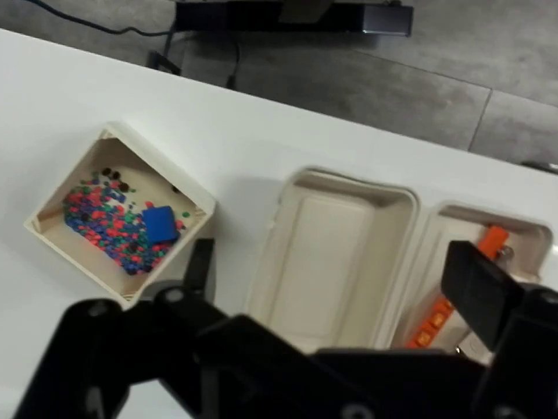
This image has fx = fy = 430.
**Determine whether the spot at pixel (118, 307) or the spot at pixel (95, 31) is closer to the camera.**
the spot at pixel (118, 307)

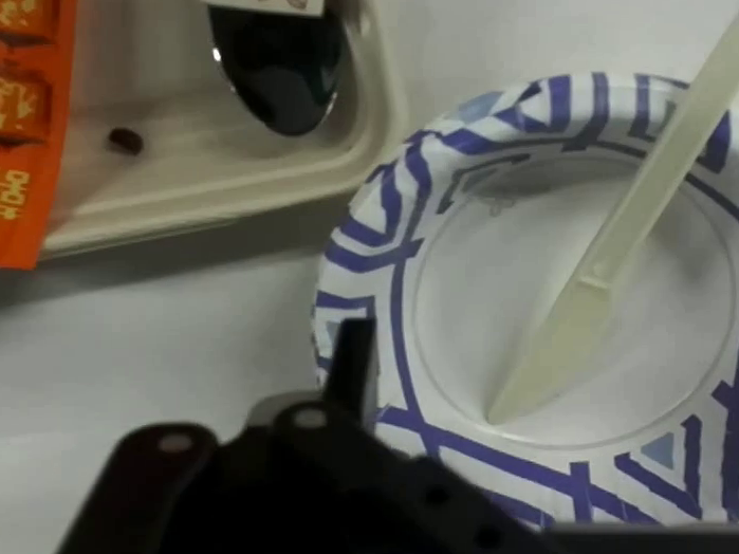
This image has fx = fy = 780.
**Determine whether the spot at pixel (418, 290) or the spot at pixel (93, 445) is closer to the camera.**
the spot at pixel (418, 290)

